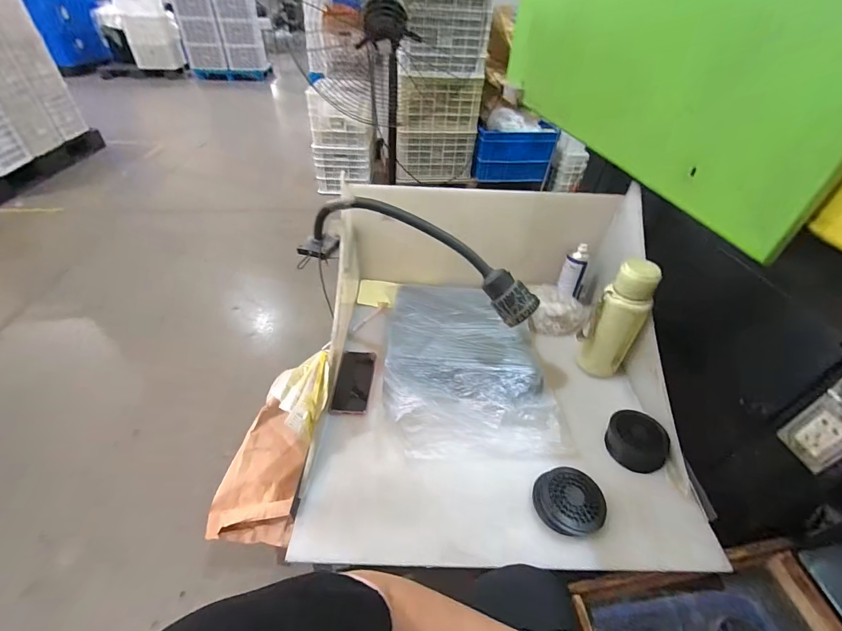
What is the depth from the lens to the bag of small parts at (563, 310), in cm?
94.2
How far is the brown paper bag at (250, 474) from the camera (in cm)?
84.9
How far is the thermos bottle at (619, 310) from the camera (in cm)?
74.2
